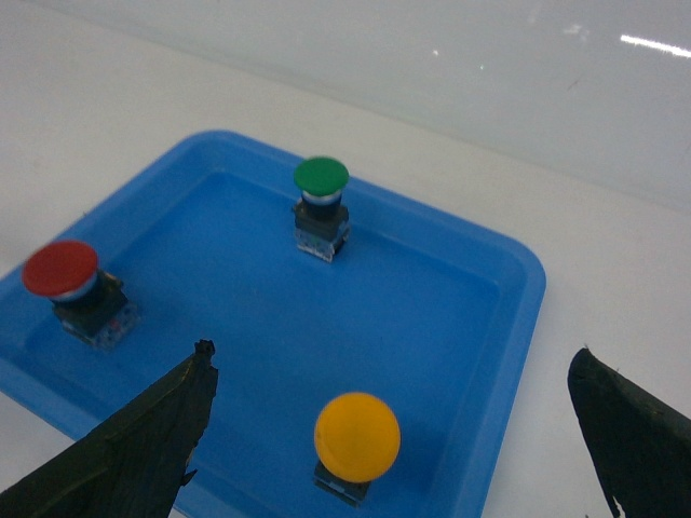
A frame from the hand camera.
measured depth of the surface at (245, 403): 26.8 cm.
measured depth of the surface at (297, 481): 24.0 cm.
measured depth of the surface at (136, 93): 49.0 cm.
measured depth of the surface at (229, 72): 52.9 cm.
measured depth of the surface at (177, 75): 51.9 cm.
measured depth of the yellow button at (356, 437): 18.8 cm.
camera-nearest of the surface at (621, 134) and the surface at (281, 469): The surface at (281, 469).
